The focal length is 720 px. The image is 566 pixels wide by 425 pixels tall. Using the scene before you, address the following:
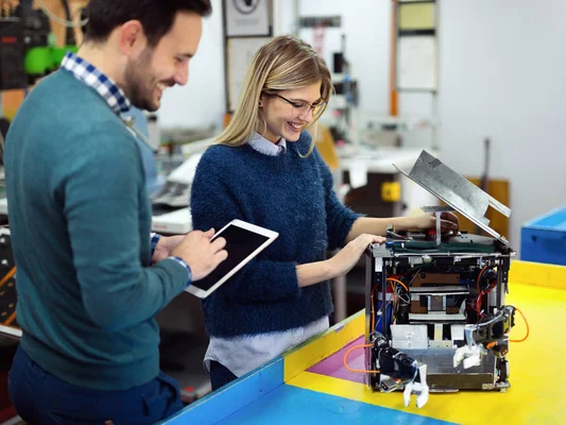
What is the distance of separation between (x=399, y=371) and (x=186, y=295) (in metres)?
1.77

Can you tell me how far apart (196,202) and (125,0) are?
584 millimetres

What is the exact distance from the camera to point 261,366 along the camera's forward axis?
1453 millimetres

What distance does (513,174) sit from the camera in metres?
5.09

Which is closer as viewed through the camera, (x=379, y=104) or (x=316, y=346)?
(x=316, y=346)

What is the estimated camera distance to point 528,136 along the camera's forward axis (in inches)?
196

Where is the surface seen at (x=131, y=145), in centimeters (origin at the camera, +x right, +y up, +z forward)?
(-22, 10, 103)

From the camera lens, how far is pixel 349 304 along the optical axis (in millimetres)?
4257

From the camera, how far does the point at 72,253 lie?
107 cm

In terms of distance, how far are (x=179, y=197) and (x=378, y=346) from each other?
200 cm

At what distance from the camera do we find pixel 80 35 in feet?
14.8

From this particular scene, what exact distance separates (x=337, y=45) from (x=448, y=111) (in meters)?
1.00

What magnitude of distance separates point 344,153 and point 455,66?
128 cm

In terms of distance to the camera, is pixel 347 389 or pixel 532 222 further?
pixel 532 222

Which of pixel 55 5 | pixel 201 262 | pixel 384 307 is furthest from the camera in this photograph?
pixel 55 5

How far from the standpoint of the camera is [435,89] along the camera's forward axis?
4.89m

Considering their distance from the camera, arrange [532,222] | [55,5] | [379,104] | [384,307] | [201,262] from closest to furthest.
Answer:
[201,262], [384,307], [532,222], [55,5], [379,104]

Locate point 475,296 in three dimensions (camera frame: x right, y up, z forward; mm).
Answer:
(385, -169, 1433)

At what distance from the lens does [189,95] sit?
551 centimetres

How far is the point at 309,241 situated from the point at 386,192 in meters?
2.61

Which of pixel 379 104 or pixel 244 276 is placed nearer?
pixel 244 276

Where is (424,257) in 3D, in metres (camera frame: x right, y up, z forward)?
(0.27, -0.09, 1.38)

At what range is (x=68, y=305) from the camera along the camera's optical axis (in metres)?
1.13
